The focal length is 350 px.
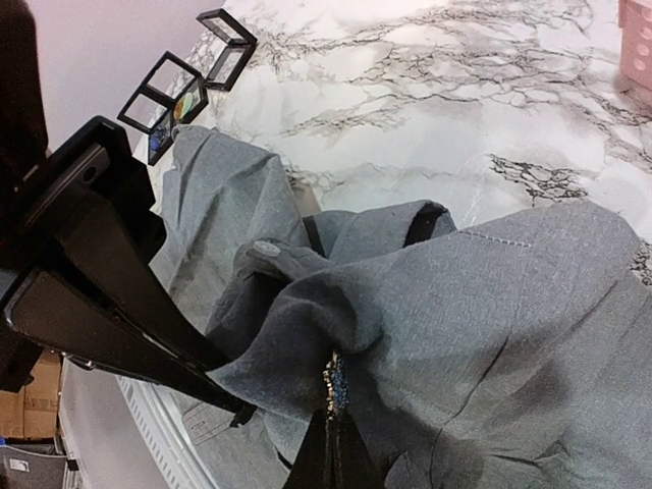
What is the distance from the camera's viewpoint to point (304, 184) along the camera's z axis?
11.52 inches

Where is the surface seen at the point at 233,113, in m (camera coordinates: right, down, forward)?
(-0.111, -0.154, 0.384)

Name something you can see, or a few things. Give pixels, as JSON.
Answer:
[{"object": "brooch", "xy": [335, 385]}]

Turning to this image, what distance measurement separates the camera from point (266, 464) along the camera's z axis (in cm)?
22.7

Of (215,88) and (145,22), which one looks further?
(145,22)

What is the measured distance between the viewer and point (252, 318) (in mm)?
122

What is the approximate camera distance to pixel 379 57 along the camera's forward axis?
0.915 ft

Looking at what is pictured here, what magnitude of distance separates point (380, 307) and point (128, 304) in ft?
0.260

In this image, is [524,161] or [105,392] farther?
[105,392]

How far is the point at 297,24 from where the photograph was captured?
1.188 feet

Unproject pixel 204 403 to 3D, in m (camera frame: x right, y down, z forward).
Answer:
(-0.104, 0.136, 0.261)

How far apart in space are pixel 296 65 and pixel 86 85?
40.2 centimetres

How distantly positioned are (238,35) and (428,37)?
0.816 ft

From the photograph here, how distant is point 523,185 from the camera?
192 millimetres

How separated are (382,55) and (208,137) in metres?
0.169

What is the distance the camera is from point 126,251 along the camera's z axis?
0.088 m

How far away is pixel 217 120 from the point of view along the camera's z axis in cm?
40.1

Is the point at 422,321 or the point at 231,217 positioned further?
the point at 231,217
